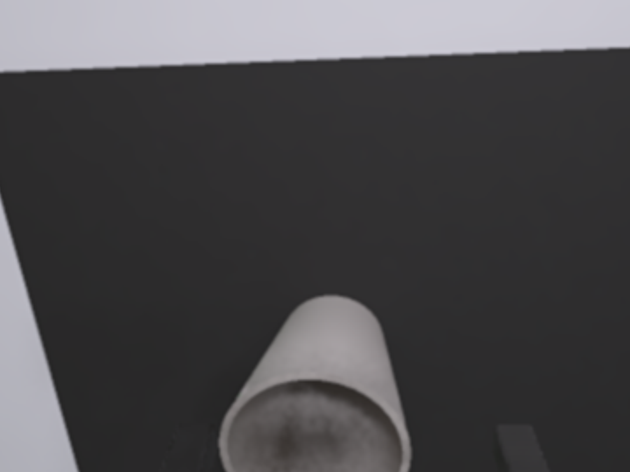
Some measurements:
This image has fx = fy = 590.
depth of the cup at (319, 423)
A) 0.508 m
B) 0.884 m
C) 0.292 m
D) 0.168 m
C
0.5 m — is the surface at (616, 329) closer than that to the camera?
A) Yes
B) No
A
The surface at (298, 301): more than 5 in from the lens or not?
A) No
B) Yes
B
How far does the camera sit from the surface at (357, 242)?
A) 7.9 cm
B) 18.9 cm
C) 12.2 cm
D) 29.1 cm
D
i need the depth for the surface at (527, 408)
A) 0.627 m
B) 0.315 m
B
